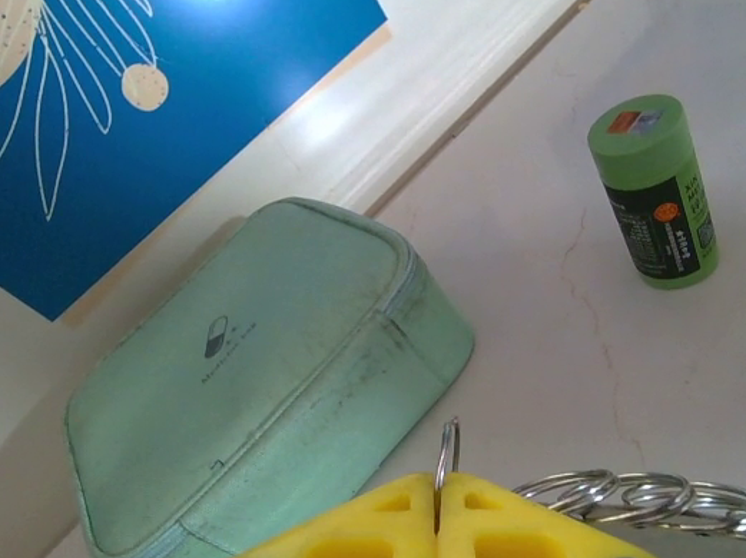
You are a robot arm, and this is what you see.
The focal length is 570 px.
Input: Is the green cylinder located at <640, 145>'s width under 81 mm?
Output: yep
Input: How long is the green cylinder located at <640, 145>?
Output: 113 mm
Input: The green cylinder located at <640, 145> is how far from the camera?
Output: 279 mm
